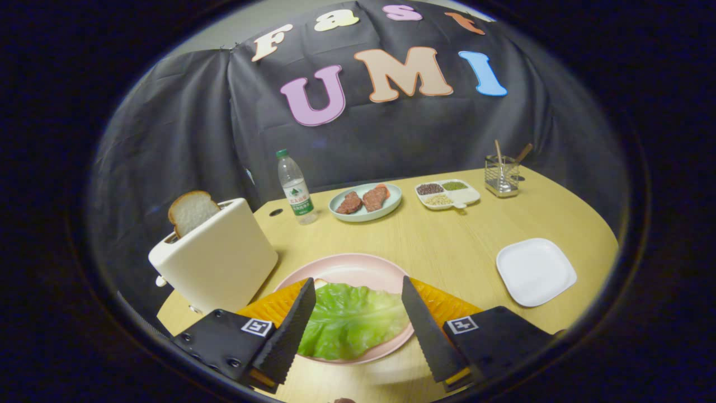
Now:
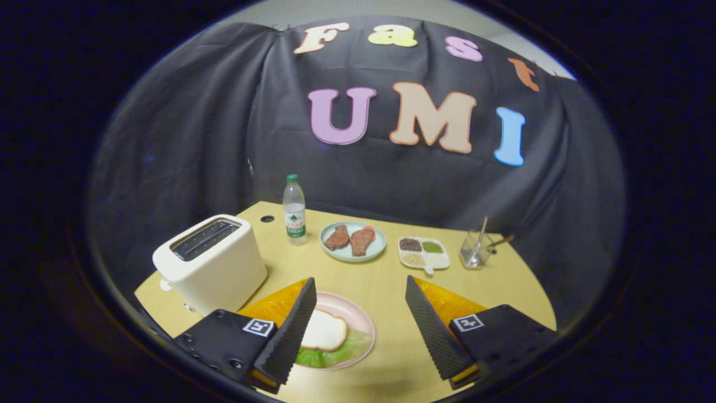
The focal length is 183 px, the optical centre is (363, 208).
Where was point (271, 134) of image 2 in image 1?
[257, 135]
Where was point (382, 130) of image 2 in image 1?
[361, 96]
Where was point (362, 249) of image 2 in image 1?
[377, 206]
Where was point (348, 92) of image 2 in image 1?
[315, 75]
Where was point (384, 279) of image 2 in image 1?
[411, 228]
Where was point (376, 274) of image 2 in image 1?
[400, 225]
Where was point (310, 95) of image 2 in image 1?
[282, 90]
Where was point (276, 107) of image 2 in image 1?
[253, 110]
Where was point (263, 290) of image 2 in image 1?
[276, 274]
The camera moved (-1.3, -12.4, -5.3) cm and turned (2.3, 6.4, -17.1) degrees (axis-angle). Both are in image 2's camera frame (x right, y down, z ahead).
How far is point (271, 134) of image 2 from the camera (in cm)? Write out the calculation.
Match in image 1: (257, 135)
Lens distortion: too large to triangulate
Depth by eye ≈ 77.0 cm
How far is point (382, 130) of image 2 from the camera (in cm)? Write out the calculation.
Match in image 1: (361, 96)
Lens distortion: too large to triangulate
Depth by eye ≈ 72.7 cm
